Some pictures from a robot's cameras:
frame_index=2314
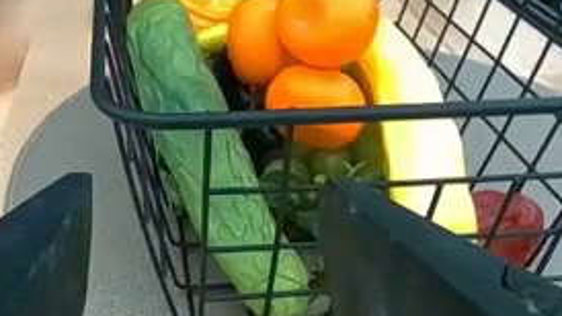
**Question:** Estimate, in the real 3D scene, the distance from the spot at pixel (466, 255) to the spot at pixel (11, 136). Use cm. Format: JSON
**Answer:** {"result_cm": 36.2}

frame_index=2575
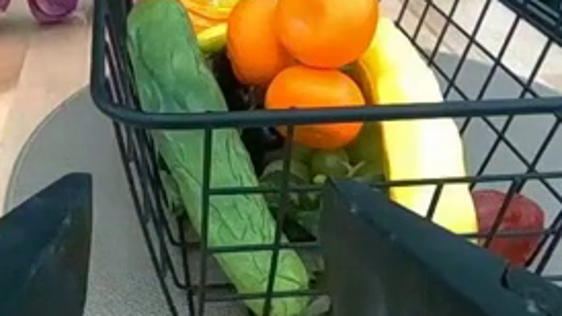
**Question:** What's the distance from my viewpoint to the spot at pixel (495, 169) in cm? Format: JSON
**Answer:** {"result_cm": 40.5}

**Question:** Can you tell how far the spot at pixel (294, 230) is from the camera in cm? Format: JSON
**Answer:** {"result_cm": 28.2}

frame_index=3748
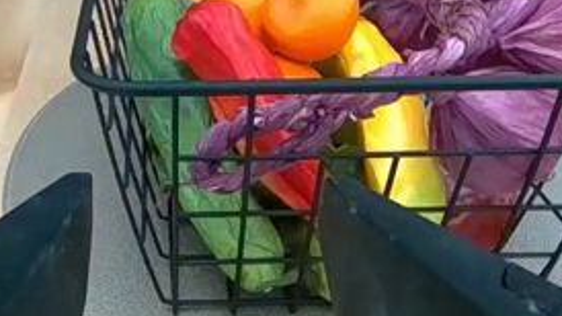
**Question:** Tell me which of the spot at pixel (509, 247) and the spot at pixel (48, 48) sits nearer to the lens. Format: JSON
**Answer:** {"result": "spot at pixel (509, 247)"}

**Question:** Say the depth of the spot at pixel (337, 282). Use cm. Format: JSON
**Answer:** {"result_cm": 10.1}

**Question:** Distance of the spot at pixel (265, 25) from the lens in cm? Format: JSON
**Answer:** {"result_cm": 29.7}

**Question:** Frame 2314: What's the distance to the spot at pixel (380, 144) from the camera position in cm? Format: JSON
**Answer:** {"result_cm": 29.8}

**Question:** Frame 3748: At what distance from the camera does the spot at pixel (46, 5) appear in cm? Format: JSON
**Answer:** {"result_cm": 56.7}

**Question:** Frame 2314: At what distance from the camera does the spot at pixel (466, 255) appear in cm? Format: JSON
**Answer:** {"result_cm": 8.3}

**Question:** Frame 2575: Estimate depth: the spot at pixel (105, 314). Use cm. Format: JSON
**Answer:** {"result_cm": 28.7}

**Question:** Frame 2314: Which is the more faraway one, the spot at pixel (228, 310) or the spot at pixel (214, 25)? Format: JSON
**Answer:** {"result": "spot at pixel (214, 25)"}

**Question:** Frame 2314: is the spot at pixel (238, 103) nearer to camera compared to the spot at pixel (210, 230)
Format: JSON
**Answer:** {"result": false}

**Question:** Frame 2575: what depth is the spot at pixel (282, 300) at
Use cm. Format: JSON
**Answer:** {"result_cm": 27.0}

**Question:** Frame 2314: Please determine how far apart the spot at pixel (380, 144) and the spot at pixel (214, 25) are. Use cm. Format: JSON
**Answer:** {"result_cm": 12.2}

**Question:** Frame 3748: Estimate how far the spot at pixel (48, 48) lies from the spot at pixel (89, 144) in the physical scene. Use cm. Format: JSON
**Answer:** {"result_cm": 14.5}

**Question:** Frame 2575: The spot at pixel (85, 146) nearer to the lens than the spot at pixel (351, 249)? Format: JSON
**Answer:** {"result": false}

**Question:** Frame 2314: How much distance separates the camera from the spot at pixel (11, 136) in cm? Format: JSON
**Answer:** {"result_cm": 39.1}

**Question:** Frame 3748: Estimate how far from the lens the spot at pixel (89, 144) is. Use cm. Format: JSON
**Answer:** {"result_cm": 39.2}

